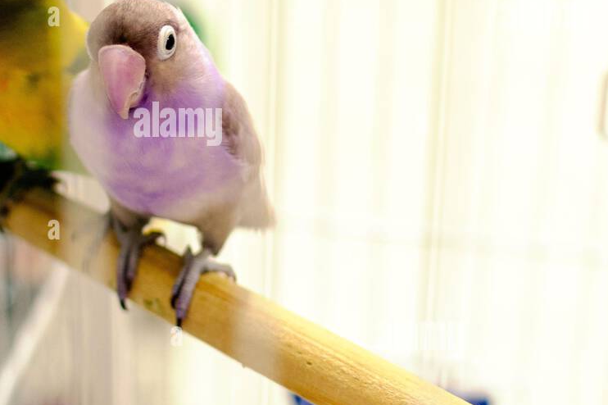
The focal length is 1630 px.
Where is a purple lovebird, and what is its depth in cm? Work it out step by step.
Pixel: (165, 138)
Opposite edges: (124, 1), (184, 317)
Size in the image = sqrt((184 - 124)**2 + (317 - 1)**2) = 322 px
True size ~ 11.0 cm
Distance = focal length * true size / size in the image = 1630 * 11.0 / 322 = 55.7 cm
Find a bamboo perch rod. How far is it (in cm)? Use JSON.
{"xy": [269, 339], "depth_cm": 59.3}
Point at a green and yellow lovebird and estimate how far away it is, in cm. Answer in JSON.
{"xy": [15, 52], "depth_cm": 59.5}
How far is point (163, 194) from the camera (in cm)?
57.2
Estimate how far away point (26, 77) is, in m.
0.594
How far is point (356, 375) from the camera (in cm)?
57.8
